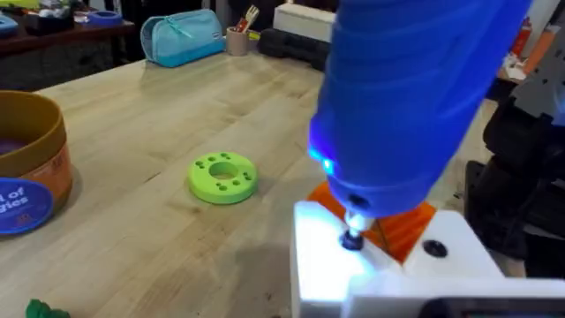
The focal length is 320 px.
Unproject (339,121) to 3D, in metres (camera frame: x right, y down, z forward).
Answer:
(0.017, -0.011, 0.090)

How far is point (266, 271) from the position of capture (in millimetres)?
327

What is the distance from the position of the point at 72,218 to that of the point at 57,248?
0.04m

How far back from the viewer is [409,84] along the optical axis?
77mm

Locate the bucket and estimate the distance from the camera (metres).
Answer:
(26, 163), 0.287 metres

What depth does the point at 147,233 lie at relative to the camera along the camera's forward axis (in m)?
0.34

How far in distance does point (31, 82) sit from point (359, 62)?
2758 mm

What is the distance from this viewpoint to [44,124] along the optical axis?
362 millimetres

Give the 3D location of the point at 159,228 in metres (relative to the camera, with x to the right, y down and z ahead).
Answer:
(-0.133, 0.073, 0.354)

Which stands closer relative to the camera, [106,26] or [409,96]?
[409,96]

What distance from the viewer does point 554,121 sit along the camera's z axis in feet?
1.05

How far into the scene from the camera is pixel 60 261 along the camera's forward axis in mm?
306

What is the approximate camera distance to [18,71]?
2286 mm

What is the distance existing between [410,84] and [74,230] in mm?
369

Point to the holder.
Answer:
(380,264)

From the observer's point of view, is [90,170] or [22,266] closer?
[22,266]

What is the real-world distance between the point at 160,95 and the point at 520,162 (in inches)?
22.36

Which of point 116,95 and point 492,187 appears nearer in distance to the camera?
point 492,187

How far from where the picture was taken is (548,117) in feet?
1.07
